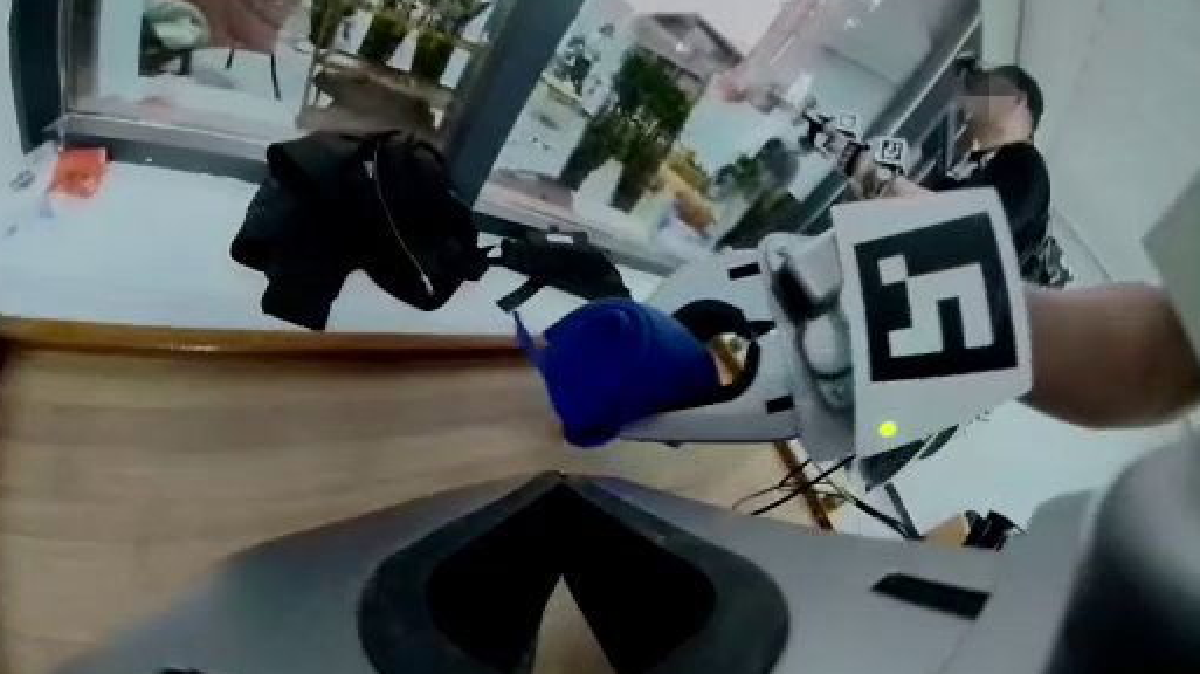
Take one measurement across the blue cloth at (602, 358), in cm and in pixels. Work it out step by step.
Physical size: about 6.7 cm
Edges: (545, 385), (679, 324)
Apparent size = sqrt((679 - 545)^2 + (385 - 324)^2) = 147 px
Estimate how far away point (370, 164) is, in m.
0.546
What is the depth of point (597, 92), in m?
0.762
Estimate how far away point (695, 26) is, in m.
0.676
